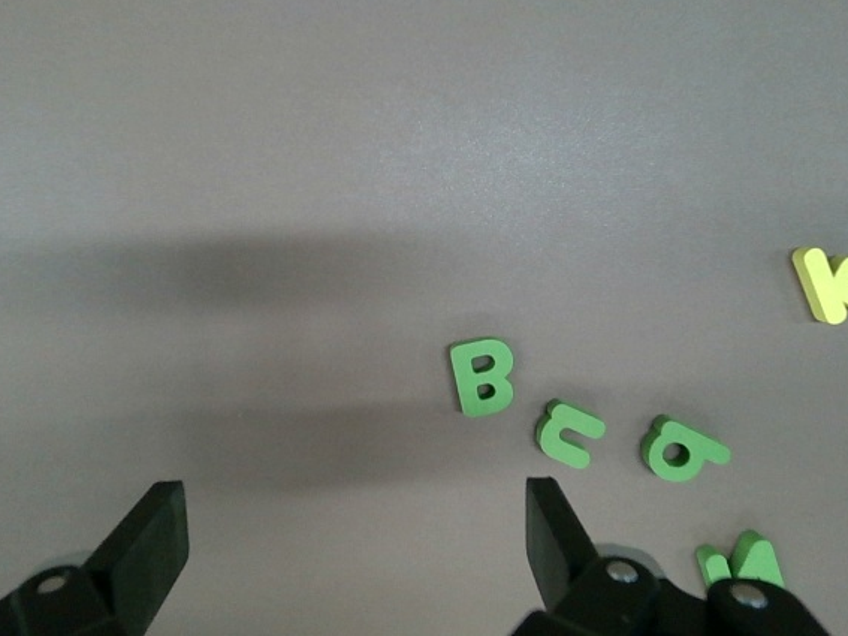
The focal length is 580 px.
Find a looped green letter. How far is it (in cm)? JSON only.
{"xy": [696, 448], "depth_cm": 24.0}
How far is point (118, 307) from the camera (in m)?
0.242
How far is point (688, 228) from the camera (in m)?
0.238
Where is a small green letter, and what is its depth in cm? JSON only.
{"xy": [483, 362], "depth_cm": 24.4}
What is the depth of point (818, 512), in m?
0.250
